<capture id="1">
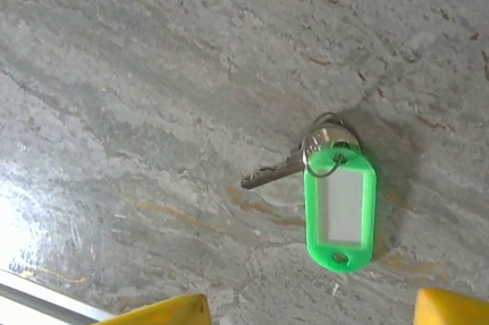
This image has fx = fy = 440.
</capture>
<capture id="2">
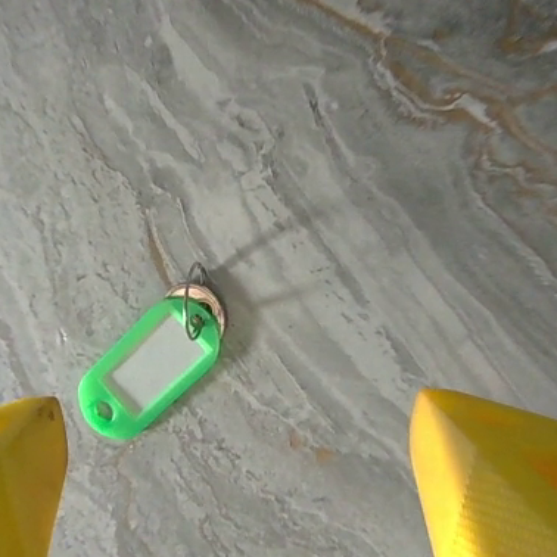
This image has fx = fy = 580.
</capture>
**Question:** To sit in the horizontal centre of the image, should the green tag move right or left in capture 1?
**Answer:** left

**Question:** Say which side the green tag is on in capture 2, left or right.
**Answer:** left

